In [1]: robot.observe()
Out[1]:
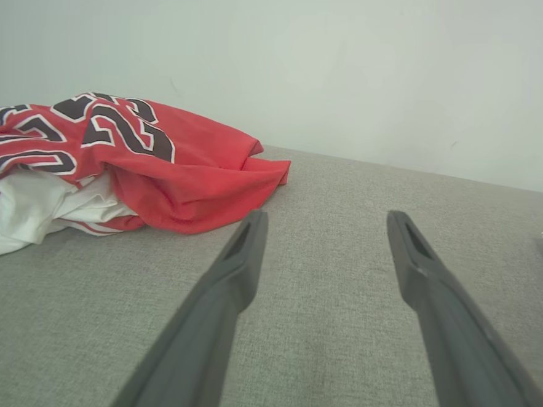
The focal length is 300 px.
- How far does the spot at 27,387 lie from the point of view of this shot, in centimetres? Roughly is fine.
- 18 centimetres.
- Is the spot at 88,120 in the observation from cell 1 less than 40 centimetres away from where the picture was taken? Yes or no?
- Yes.
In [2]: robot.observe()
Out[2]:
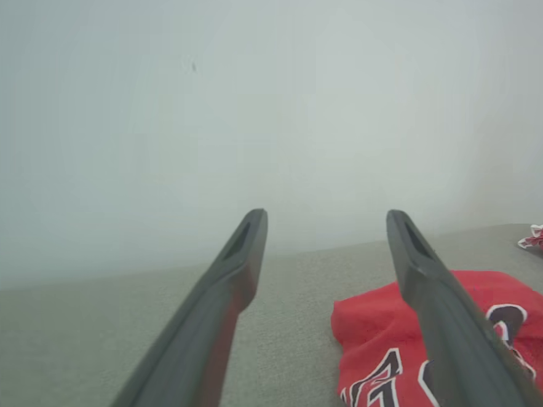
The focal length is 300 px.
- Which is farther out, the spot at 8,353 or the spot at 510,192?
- The spot at 510,192.
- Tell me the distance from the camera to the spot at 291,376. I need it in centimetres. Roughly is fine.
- 24 centimetres.
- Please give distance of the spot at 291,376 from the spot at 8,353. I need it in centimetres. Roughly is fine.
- 25 centimetres.
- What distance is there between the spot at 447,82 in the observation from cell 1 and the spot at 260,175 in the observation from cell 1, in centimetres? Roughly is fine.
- 45 centimetres.
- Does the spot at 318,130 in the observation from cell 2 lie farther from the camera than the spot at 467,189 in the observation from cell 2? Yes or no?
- No.
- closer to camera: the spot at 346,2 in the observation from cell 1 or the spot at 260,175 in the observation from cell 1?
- The spot at 260,175 in the observation from cell 1.
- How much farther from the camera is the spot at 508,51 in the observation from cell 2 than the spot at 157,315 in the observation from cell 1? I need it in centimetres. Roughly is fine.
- 35 centimetres.
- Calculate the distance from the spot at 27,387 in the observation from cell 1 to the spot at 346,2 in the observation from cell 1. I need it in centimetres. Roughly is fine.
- 61 centimetres.
